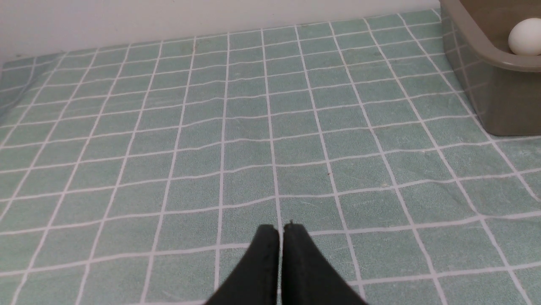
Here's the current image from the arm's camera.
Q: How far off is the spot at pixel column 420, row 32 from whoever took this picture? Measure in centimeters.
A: ~47.7 centimetres
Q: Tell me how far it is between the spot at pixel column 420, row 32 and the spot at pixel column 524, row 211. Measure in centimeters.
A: ~27.9 centimetres
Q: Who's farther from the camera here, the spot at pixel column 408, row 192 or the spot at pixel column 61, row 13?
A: the spot at pixel column 61, row 13
